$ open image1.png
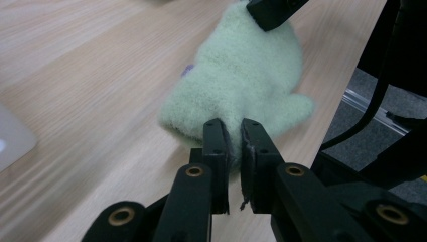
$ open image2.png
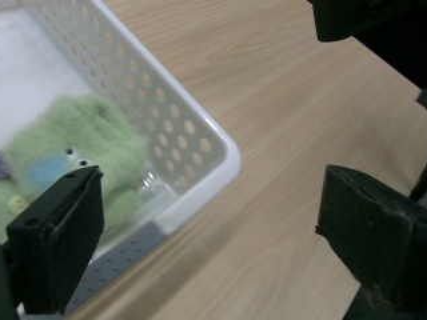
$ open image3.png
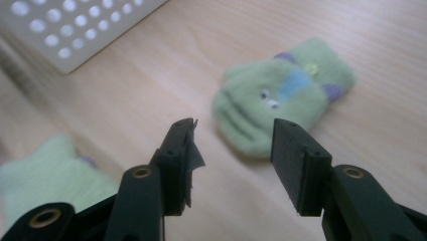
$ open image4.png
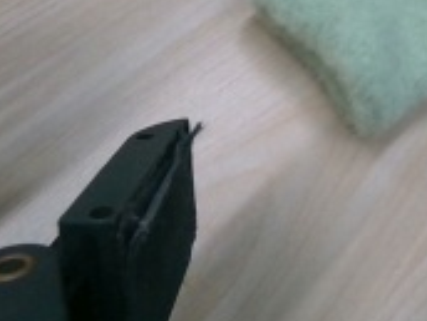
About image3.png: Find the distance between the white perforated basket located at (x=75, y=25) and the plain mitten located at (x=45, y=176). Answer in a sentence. The real-world distance between the white perforated basket located at (x=75, y=25) and the plain mitten located at (x=45, y=176) is approximately 130 millimetres.
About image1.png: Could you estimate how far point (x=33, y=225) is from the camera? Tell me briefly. The picture puts point (x=33, y=225) at a depth of 108 millimetres.
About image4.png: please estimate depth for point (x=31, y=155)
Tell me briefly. The depth of point (x=31, y=155) is 143 millimetres.
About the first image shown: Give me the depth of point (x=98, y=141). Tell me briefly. Point (x=98, y=141) lies at roughly 134 millimetres from the camera.
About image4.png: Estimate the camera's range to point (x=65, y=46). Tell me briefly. The distance from the camera to point (x=65, y=46) is 156 millimetres.
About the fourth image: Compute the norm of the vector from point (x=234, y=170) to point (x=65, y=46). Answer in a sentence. A string stretched from point (x=234, y=170) to point (x=65, y=46) would measure 59 millimetres.
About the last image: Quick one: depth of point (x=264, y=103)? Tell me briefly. Along the camera's viewing axis, point (x=264, y=103) is 155 millimetres out.
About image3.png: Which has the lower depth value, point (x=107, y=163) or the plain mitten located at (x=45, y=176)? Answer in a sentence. Of point (x=107, y=163) and the plain mitten located at (x=45, y=176), nearest the camera position is the plain mitten located at (x=45, y=176).
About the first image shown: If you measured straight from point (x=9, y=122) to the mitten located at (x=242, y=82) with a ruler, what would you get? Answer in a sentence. The mitten located at (x=242, y=82) lies at a distance from point (x=9, y=122) of about 111 millimetres.
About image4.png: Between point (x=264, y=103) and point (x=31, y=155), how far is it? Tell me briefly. The 3D distance between point (x=31, y=155) and point (x=264, y=103) comes to 62 millimetres.
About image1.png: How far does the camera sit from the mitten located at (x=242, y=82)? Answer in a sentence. The camera is separated from the mitten located at (x=242, y=82) by 111 millimetres.
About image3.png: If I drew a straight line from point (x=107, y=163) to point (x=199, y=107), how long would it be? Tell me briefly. Point (x=107, y=163) and point (x=199, y=107) are 87 millimetres apart.
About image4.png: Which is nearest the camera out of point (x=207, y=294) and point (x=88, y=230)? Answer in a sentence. Between point (x=207, y=294) and point (x=88, y=230), the one that comes first in depth is point (x=88, y=230).
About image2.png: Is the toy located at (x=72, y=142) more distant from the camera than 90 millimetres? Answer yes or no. Yes
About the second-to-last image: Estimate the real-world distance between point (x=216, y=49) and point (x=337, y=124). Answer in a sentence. The segment joining point (x=216, y=49) and point (x=337, y=124) has a length of 128 millimetres.
